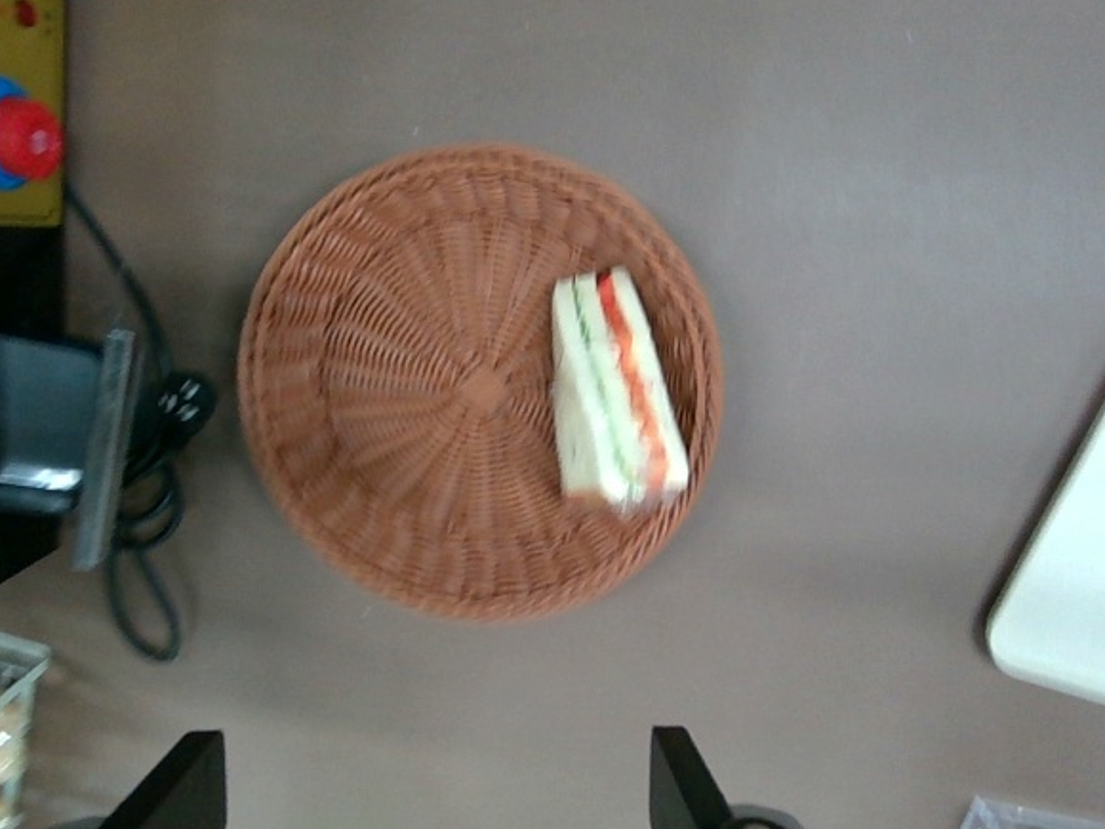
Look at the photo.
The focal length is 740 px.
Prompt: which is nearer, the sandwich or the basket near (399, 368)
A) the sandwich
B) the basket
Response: A

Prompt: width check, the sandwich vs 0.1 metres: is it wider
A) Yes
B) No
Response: B

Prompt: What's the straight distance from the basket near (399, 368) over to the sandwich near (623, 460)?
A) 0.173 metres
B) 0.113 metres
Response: A

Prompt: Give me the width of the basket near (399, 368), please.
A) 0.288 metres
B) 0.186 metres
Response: A

